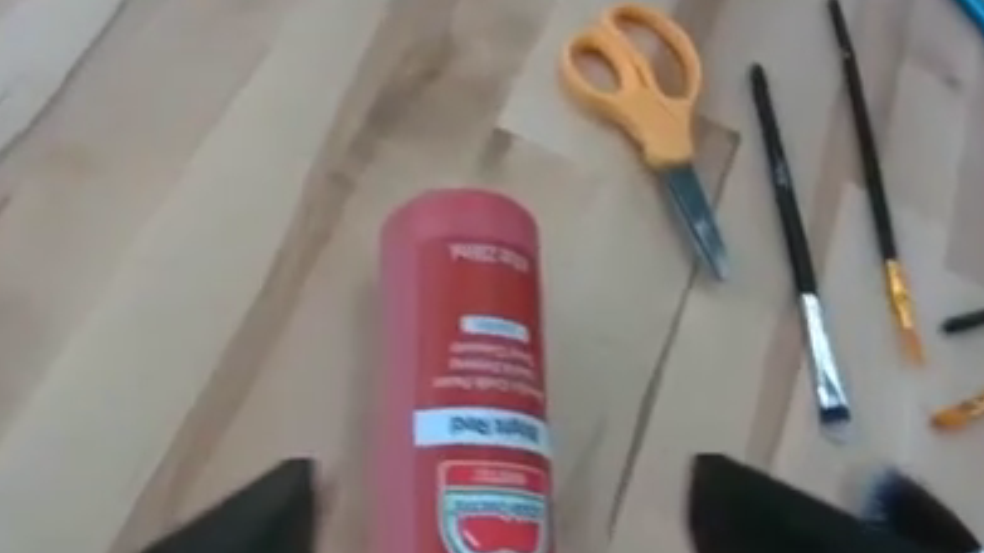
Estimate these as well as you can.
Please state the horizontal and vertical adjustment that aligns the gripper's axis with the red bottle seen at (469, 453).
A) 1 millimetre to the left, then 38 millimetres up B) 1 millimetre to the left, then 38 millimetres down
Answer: B) 1 millimetre to the left, then 38 millimetres down
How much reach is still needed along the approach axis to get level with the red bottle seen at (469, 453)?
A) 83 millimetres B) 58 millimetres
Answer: A) 83 millimetres
